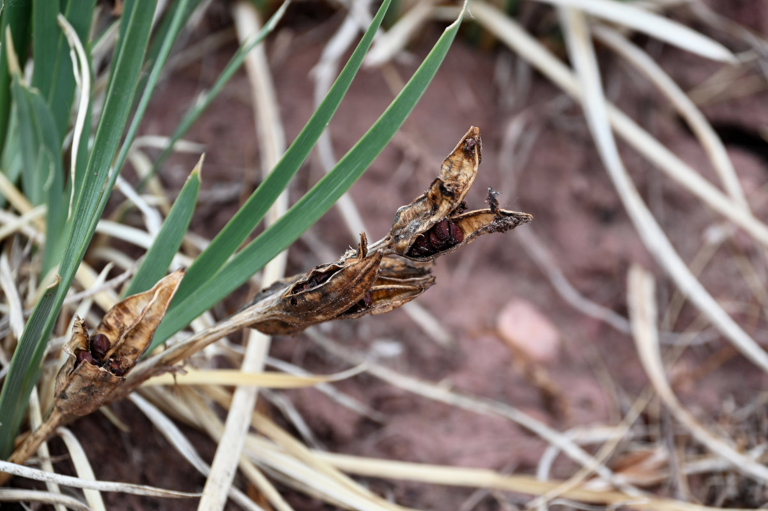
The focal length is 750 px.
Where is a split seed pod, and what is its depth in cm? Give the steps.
Pixel: (110, 348)
Endpoints: (57, 410), (179, 270)
Span in the image = √((179 - 57)² + (410 - 270)²) = 186 px
Actual span ≈ 4.1 cm
Distance = focal length · actual span / span in the image = 750 · 4.1 / 186 = 16.5 cm
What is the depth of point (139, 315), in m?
0.16
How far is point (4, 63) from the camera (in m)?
0.21
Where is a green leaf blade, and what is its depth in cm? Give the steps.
Pixel: (167, 237)
Endpoints: (133, 294), (201, 157)
Span in the image = √((201 - 133)² + (294 - 157)²) = 153 px
Actual span ≈ 3.6 cm
Distance = focal length · actual span / span in the image = 750 · 3.6 / 153 = 17.6 cm
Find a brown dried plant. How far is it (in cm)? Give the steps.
Pixel: (284, 299)
Endpoints: (0, 476), (529, 214)
Span in the image = √((529 - 0)² + (476 - 214)²) = 590 px
Actual span ≈ 12.9 cm
Distance = focal length · actual span / span in the image = 750 · 12.9 / 590 = 16.4 cm
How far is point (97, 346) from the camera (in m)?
0.17
